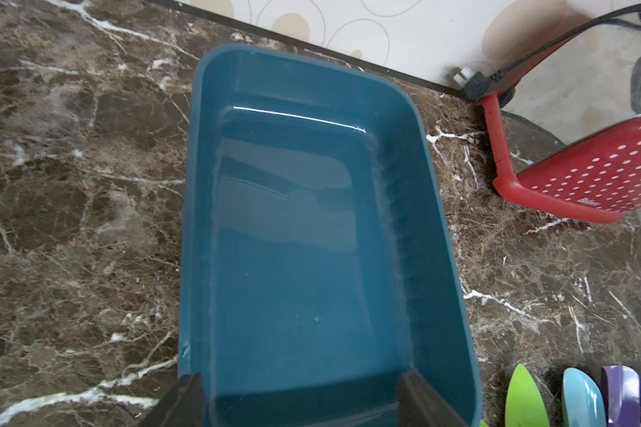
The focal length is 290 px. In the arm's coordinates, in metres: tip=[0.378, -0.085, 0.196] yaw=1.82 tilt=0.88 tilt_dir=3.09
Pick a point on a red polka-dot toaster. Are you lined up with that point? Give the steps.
Red polka-dot toaster: pixel (602, 132)
Spot straight below the gripper: (231, 358)
Offset right in the image: about 0.382 m
Offset up in the image: about 0.221 m
Image right, in the arm's axes = (cos(yaw), sin(yaw)) = (cos(1.82), sin(1.82)) = (-0.247, 0.969)
Image up, in the arm's axes = (-sin(yaw), cos(yaw)) = (-0.969, -0.247)
Move = offset right * image right + offset up * image up = 0.382 * (-0.247, 0.969) + 0.221 * (-0.969, -0.247) = (-0.309, 0.316) m
Target = tip + move = (0.378, -0.085) + (-0.309, 0.316) = (0.069, 0.231) m
Length of the move = sqrt((-0.309)^2 + 0.316^2) = 0.442 m
Lined up (within 0.02 m)? 0.442 >= 0.02, so no
